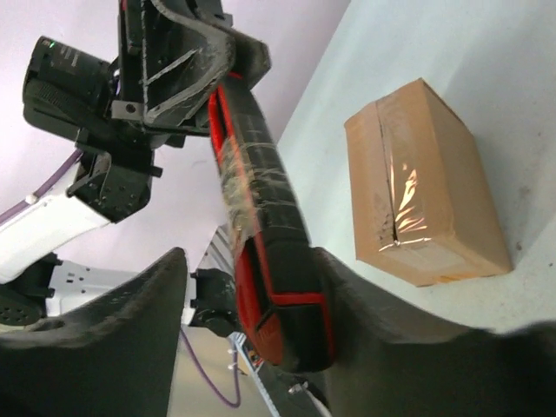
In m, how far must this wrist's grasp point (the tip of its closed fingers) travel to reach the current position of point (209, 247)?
0.769

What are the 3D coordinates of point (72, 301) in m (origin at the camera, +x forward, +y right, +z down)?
(0.450, -0.259, 0.117)

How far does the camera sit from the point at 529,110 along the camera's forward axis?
418 mm

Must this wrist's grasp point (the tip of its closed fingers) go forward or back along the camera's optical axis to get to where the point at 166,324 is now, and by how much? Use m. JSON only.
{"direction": "back", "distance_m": 0.037}

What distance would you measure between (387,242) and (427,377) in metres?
0.300

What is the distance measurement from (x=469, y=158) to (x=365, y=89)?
29.0cm

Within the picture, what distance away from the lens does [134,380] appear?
8.2 centimetres

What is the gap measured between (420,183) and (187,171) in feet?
1.886

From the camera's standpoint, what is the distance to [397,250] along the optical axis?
34.3 centimetres

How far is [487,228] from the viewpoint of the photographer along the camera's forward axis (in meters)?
0.366

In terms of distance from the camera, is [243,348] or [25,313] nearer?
[25,313]

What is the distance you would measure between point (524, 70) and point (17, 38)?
73.8 cm

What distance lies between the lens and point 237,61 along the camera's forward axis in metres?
0.182

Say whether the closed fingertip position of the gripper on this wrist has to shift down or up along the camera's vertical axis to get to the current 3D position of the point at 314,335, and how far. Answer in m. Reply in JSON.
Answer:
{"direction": "down", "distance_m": 0.018}

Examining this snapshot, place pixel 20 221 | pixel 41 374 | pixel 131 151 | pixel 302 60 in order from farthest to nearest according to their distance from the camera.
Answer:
pixel 302 60 > pixel 20 221 > pixel 131 151 > pixel 41 374

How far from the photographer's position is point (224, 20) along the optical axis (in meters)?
0.232

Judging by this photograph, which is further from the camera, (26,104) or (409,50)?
(409,50)

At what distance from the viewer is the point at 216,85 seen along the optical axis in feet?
0.596

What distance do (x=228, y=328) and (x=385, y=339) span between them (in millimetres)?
517

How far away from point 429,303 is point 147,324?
1.314 feet

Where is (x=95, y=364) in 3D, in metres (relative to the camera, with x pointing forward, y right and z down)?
(0.062, -0.032, 0.027)

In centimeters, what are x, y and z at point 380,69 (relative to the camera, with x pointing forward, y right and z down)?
(63.2, 16.8, -23.0)

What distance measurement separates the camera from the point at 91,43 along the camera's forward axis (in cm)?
64.2

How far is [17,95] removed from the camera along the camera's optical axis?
0.617 metres

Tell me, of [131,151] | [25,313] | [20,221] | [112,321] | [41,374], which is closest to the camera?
[41,374]

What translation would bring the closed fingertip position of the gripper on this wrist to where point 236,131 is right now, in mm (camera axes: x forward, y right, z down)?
(5, -5, -50)

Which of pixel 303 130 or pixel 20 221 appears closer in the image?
pixel 20 221
